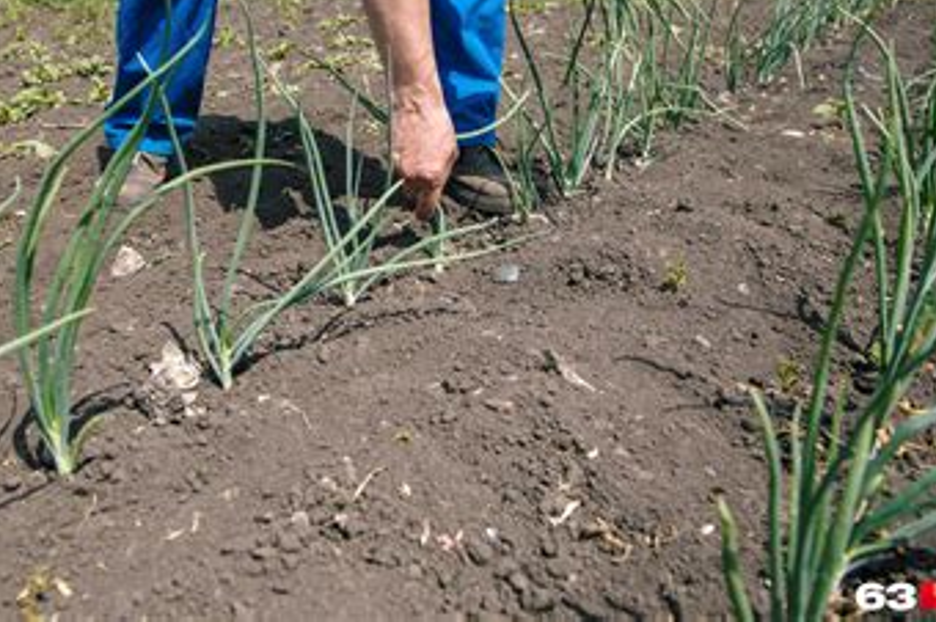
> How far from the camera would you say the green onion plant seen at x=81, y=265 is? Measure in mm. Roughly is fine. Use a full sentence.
The scene depth at the green onion plant seen at x=81, y=265 is 913 mm.
